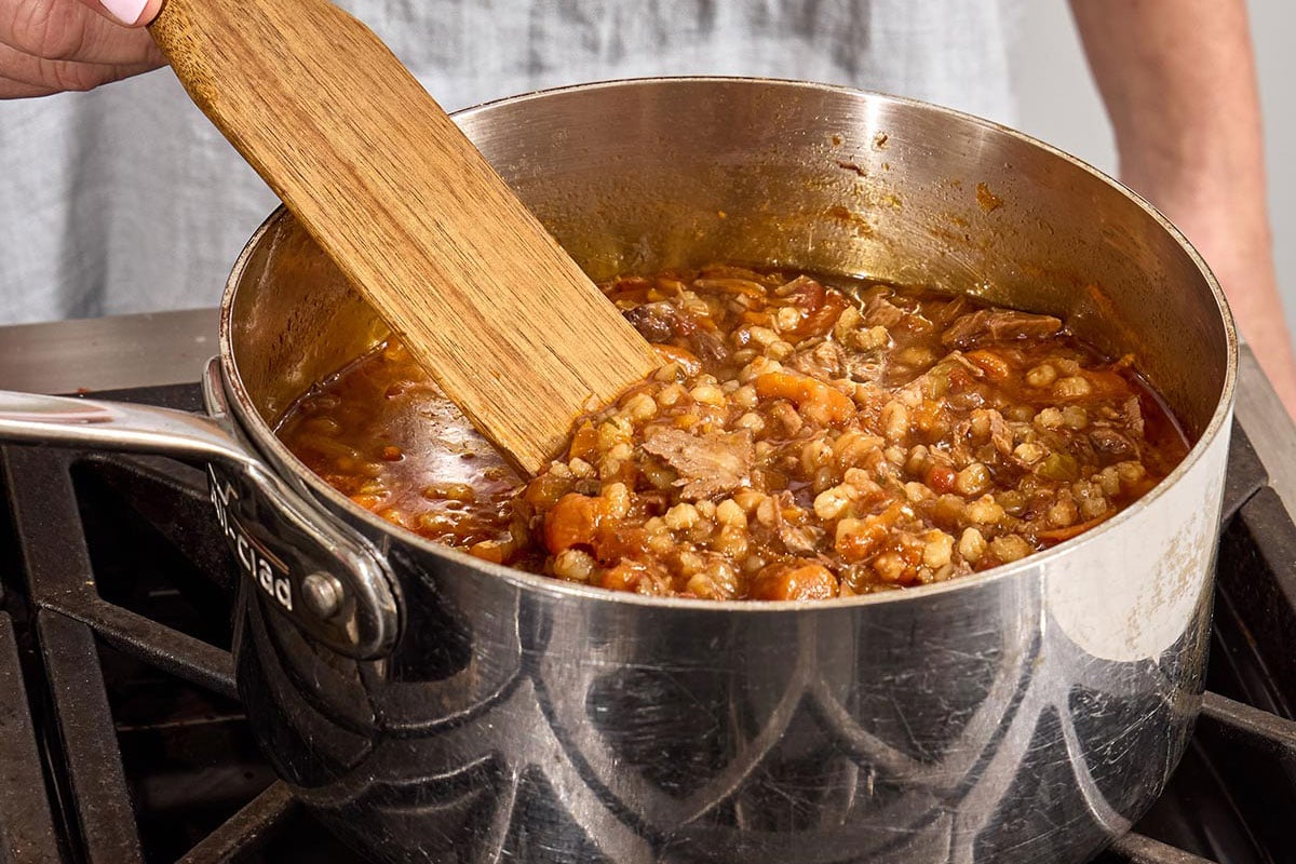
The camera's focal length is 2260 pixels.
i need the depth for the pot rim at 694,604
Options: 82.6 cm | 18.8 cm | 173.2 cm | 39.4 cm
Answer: 39.4 cm
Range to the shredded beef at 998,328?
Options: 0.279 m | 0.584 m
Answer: 0.584 m
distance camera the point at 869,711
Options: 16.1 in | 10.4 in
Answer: 16.1 in
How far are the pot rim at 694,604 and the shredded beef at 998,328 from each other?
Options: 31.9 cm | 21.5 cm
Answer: 21.5 cm
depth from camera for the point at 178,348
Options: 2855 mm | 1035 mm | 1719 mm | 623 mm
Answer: 623 mm
